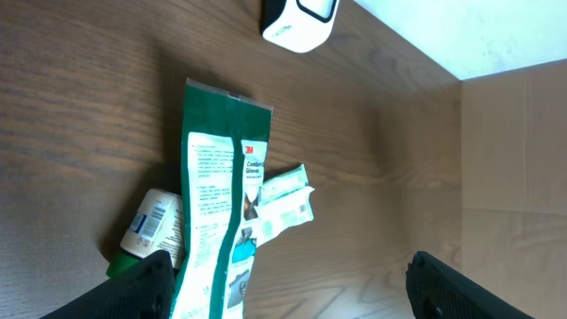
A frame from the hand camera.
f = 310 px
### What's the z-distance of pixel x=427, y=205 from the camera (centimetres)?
79.2cm.

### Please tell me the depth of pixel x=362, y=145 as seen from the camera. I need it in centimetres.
59.0cm.

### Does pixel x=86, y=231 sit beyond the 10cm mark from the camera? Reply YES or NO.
YES.

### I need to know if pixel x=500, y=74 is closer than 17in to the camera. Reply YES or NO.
NO.

